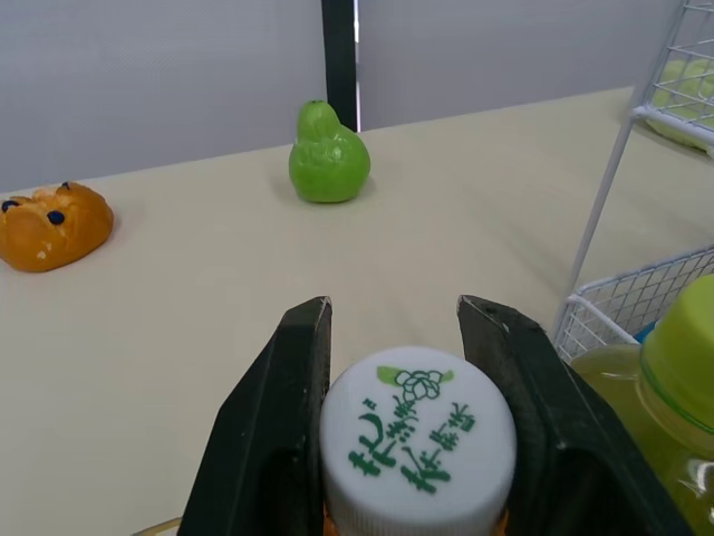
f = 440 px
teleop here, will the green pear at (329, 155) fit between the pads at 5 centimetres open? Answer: No.
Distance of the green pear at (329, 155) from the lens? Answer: 38.2 centimetres, roughly.
